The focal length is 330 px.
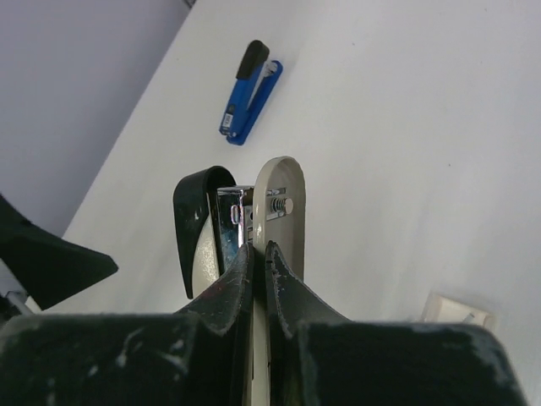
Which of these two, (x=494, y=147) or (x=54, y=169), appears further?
(x=54, y=169)

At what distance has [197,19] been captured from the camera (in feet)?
2.27

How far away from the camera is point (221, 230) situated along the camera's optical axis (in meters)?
0.15

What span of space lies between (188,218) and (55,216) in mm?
628

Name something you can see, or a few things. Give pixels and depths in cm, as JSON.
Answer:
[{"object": "chrome rail", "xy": [230, 216], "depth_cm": 15.1}]

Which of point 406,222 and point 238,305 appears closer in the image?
point 238,305

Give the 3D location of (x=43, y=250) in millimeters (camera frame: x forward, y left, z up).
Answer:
(231, 160, -32)

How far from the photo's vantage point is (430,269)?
328 mm

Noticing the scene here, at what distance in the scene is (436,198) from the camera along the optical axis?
351 mm

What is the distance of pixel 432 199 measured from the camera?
352 mm

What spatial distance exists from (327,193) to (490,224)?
173 millimetres

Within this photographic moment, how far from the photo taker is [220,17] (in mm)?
657

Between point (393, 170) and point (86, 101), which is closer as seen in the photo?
point (393, 170)

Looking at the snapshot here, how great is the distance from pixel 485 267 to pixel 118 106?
2.312 feet

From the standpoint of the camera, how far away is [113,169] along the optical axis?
622mm

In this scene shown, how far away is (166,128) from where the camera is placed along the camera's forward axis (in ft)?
1.96

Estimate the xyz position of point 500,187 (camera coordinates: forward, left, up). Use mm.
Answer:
(328, -231, 19)

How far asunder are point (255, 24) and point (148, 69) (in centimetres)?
27.6
